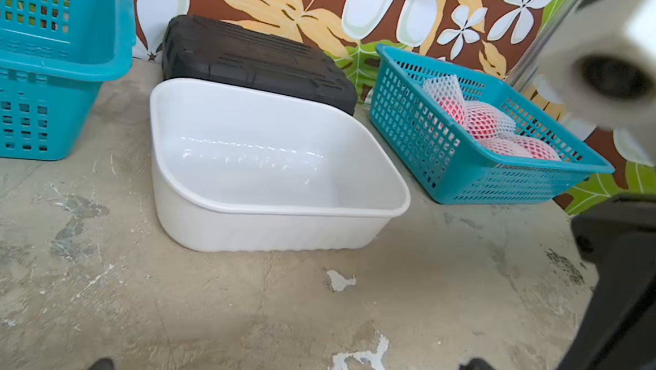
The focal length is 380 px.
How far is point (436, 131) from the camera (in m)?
0.485
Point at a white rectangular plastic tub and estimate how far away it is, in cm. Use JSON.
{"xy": [276, 174], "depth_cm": 42.1}
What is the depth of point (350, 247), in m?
0.368
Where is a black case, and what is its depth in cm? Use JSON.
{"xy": [211, 51], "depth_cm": 42.7}
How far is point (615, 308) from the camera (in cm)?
11.3
